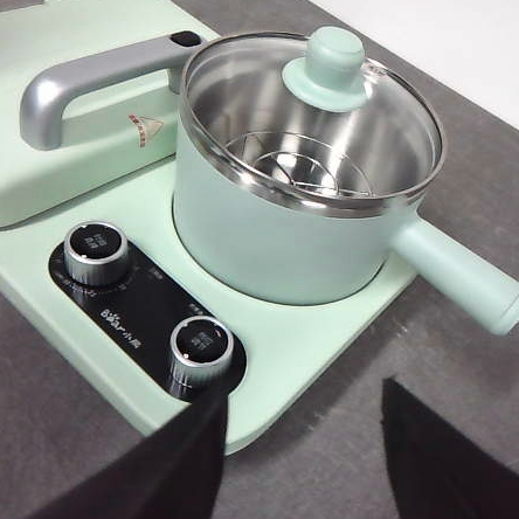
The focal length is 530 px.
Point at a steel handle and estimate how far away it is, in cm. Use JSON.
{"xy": [96, 71], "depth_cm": 30.6}
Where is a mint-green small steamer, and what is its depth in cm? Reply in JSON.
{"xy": [296, 233], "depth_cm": 27.6}
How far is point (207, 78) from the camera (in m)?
0.310
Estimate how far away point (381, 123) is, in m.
0.350
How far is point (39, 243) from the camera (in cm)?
30.7
